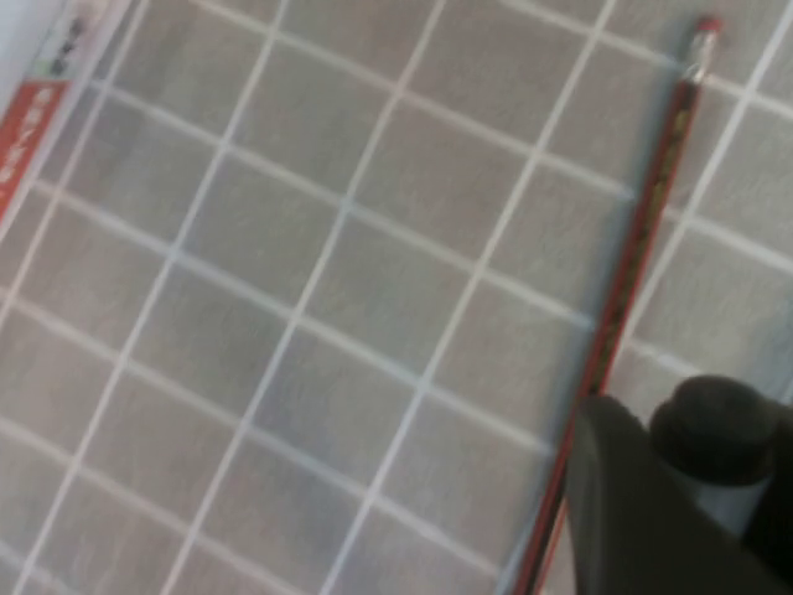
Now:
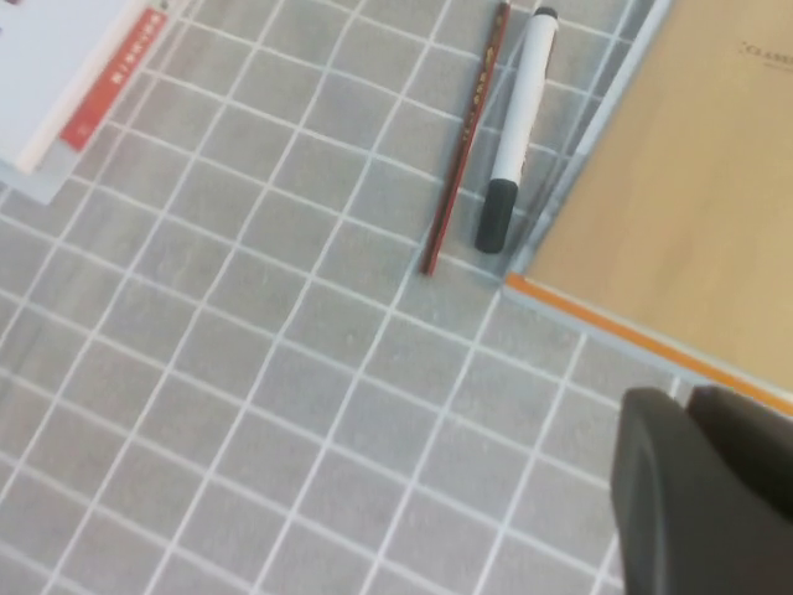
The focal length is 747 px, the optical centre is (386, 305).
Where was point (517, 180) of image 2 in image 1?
hidden
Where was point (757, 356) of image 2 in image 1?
out of view
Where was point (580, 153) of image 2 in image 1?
out of view
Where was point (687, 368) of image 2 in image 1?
out of view
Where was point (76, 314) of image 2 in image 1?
out of view
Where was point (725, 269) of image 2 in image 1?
out of view
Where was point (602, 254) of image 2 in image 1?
out of view
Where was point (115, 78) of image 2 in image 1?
out of view
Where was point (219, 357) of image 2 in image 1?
out of view
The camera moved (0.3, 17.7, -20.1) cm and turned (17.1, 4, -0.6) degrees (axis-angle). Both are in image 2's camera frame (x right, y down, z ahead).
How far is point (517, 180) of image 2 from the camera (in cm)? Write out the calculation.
In image 1: hidden, so can't triangulate
Estimated depth ≈ 40.0 cm
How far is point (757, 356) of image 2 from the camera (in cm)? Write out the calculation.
In image 1: out of view, so can't triangulate
Estimated depth ≈ 33.8 cm
